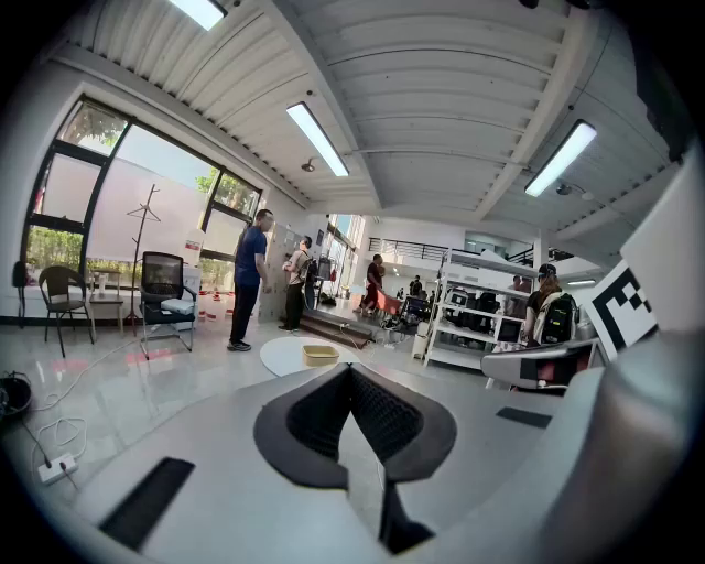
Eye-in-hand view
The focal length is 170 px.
> Range to the spot at pixel 271,339? Round it.
2.2 m
> distance from camera to the spot at pixel 440,273? Round it.
2.9 m
> The spot at pixel 255,230 and the spot at pixel 467,321: distance? Round it.
4.0 m
> Of the spot at pixel 255,230 and the spot at pixel 467,321, which lies nearer to the camera?
the spot at pixel 255,230
> camera distance: the spot at pixel 239,273 less than the spot at pixel 359,198?
yes
